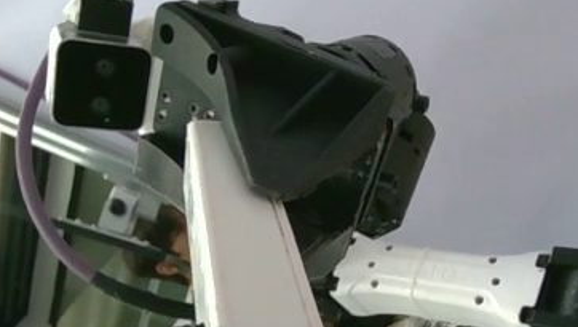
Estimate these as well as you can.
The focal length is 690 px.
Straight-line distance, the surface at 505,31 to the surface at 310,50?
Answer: 52.2 centimetres
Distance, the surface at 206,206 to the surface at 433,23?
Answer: 61.3 centimetres
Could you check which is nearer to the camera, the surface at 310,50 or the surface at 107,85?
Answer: The surface at 310,50
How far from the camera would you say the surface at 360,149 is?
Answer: 24.0 centimetres
